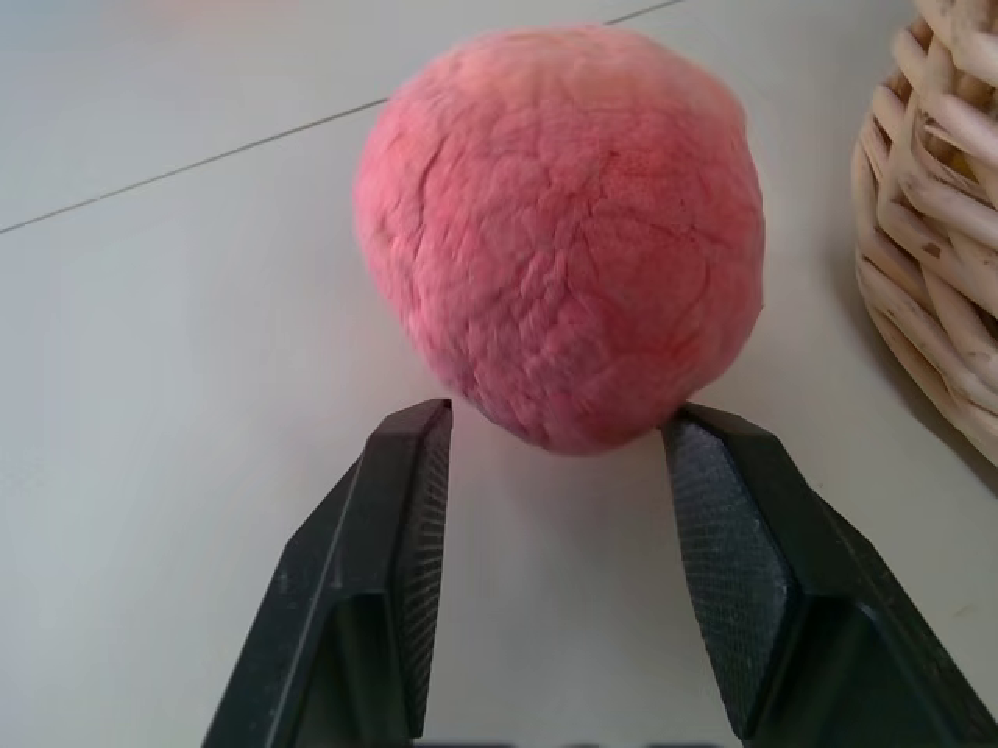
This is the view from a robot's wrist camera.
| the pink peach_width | 58 mm |
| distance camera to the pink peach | 76 mm |
